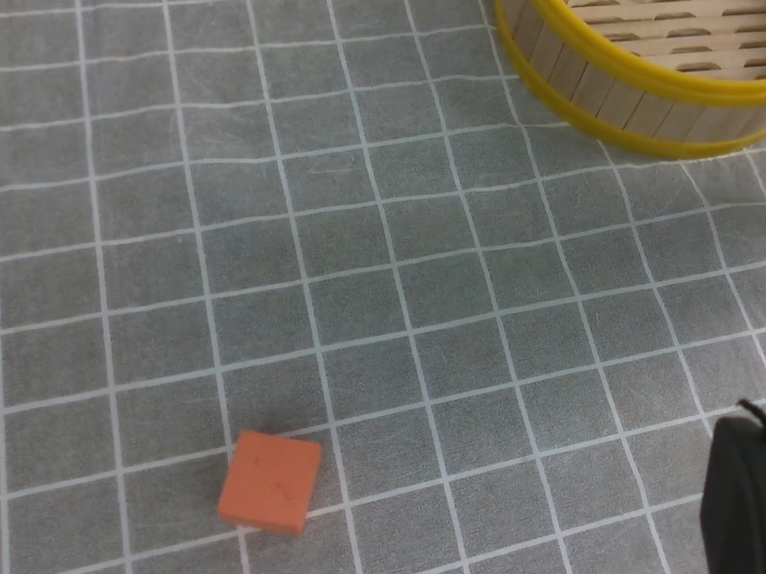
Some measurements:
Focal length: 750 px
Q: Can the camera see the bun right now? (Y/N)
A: N.
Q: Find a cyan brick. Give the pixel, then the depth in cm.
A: I can't tell, because I don't see any cyan brick.
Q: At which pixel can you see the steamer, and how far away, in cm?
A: [666, 84], 41.1 centimeters
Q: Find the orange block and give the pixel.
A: [269, 480]
